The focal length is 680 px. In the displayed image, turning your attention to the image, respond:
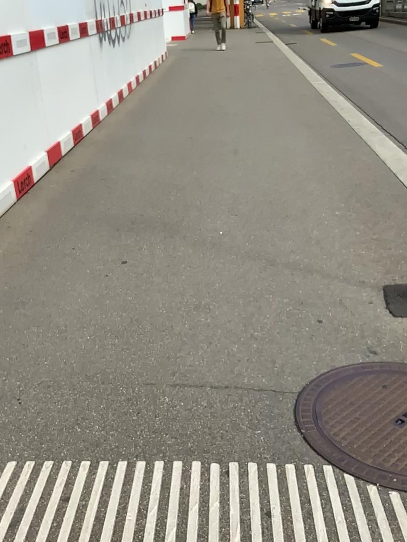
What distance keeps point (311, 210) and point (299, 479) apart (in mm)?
2662

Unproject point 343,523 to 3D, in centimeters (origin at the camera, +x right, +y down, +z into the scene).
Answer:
(40, 72, 189)

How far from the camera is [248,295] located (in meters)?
3.31

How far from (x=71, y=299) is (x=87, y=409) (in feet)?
3.25

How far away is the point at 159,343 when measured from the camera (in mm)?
2895

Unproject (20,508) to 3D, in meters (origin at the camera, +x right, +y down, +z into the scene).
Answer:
(-0.54, 0.70, 1.97)

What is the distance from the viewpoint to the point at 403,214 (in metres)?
4.36

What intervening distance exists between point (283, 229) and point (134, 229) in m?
0.93

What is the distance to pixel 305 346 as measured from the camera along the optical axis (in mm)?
2833

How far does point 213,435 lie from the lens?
2292 millimetres

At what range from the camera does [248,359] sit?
2.75 meters

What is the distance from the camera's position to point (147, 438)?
7.49ft

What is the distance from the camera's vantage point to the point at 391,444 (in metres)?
2.22

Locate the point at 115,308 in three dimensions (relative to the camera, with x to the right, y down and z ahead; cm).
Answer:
(-42, 18, 322)

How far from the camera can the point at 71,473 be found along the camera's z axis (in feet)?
6.93

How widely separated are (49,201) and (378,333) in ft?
9.36
